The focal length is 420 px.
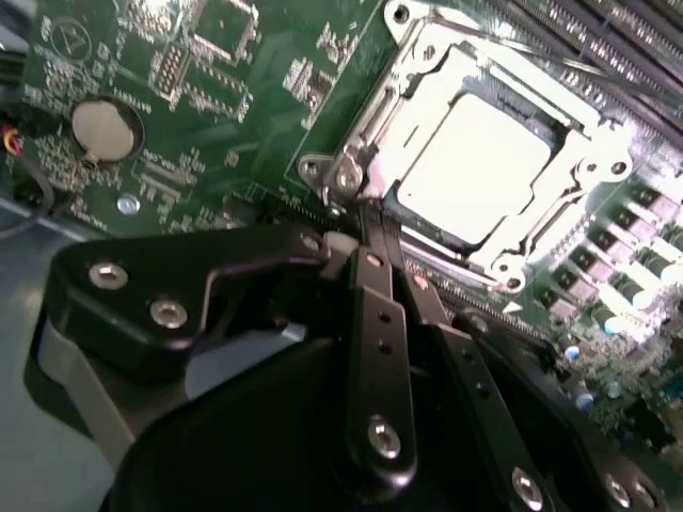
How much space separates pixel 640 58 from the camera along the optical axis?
0.429 feet

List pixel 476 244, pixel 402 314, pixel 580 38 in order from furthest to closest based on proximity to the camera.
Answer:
pixel 476 244
pixel 580 38
pixel 402 314

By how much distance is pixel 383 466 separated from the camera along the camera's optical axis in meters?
0.061

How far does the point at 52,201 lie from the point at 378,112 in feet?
0.369

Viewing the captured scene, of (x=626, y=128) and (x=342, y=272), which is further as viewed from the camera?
(x=626, y=128)

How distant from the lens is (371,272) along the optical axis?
114 mm

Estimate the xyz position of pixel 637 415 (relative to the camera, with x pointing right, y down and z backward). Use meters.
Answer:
(0.144, 0.079, -0.202)

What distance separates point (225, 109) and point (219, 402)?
4.12 inches

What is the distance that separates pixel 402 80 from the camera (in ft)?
0.431

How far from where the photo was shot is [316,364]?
8.3 centimetres

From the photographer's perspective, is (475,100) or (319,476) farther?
(475,100)

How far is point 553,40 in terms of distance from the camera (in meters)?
0.128

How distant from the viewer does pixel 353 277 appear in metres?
0.108

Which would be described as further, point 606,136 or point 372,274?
point 606,136

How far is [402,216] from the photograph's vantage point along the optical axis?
0.155m

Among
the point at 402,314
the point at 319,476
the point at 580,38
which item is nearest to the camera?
the point at 319,476

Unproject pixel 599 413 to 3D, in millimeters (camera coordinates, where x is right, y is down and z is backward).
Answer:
(130, 80, -209)

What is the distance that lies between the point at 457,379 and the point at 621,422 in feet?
0.599

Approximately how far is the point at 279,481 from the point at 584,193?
14.1 centimetres

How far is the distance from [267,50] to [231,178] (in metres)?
0.045

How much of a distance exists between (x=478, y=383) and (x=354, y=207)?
0.268 ft

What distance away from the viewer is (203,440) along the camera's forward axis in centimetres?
6.0

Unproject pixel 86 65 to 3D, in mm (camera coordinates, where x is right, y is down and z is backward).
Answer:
(-81, -60, -134)
